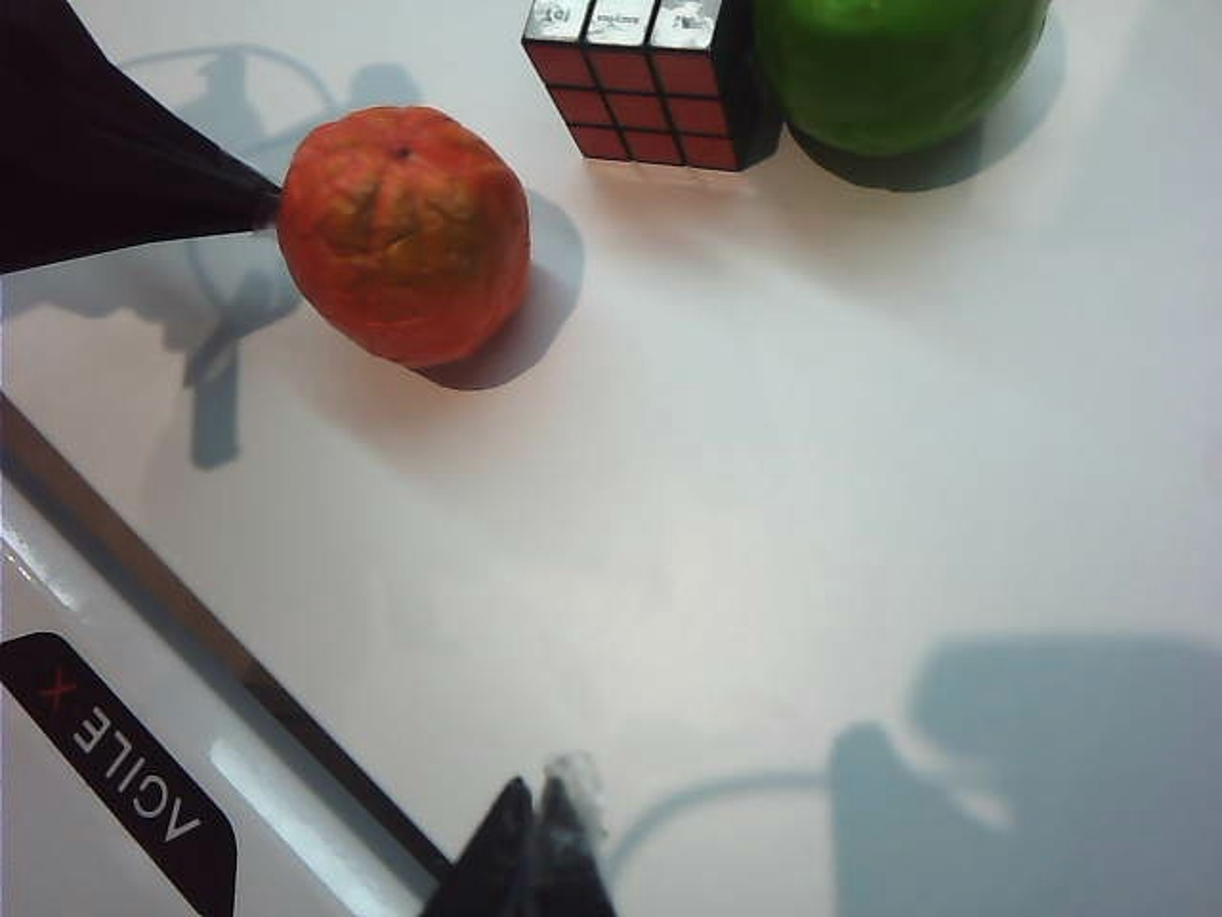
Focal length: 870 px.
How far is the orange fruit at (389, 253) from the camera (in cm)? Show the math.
Real size ≈ 6.8 cm
Endpoints: (334, 327), (477, 136)
Apparent size = sqrt((477 - 334)^2 + (327 - 136)^2) = 239 px
Depth = focal length * real size / apparent size = 870 * 6.8 / 239 = 24.8 cm
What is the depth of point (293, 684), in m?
0.28
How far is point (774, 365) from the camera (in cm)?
26.6
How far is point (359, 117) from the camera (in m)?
0.24
